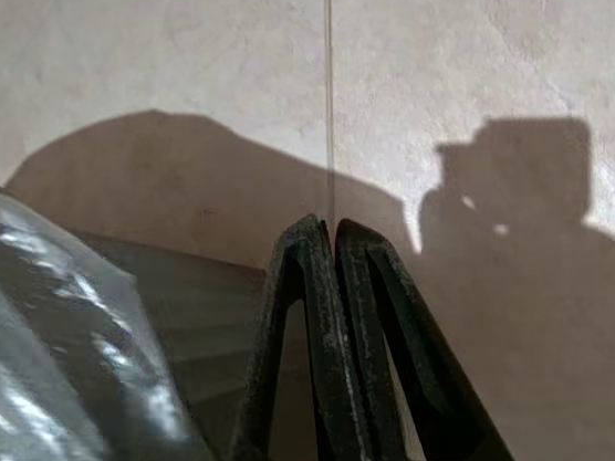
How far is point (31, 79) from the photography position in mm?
428

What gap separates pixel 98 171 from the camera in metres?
0.41

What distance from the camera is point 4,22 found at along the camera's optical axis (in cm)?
43.8

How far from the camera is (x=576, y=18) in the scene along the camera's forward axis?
337 mm

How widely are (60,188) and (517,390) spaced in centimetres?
27.7

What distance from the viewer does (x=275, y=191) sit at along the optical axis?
376 mm

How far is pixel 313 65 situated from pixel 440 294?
0.439ft

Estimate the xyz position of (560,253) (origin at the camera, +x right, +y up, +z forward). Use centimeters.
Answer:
(11.5, -1.1, 33.1)

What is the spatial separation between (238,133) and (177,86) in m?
0.05

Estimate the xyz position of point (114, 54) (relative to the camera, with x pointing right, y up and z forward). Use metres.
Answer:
(-0.112, 0.100, 0.412)

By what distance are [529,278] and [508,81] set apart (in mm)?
93

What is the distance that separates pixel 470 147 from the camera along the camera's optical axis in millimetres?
346

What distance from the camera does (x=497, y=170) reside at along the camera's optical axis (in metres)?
0.34

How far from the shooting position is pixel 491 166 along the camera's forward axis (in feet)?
1.12

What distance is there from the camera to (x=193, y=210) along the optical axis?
0.39m

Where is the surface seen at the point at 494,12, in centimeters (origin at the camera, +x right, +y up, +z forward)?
(8.8, 10.3, 34.8)

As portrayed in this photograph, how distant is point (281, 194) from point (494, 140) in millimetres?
109

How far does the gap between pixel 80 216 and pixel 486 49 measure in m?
0.24
